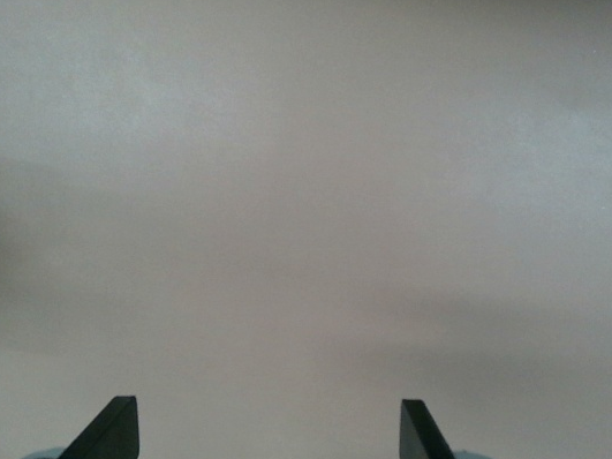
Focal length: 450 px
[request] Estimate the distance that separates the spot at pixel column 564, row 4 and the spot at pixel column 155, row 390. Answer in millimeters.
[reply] 704 mm.
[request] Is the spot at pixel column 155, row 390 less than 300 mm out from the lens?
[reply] No.
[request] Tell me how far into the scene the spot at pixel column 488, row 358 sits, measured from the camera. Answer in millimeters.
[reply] 583 mm.
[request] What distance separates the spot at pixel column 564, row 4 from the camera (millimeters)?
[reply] 534 mm.
